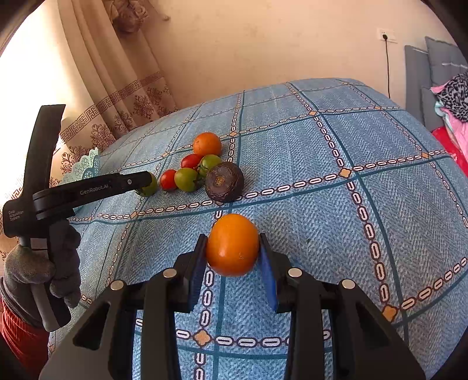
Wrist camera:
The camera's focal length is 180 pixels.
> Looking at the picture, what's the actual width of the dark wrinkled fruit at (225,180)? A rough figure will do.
4 centimeters
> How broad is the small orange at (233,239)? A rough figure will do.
3 centimeters
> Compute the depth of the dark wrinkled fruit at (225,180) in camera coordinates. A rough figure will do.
17 centimeters
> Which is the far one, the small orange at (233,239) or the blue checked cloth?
the blue checked cloth
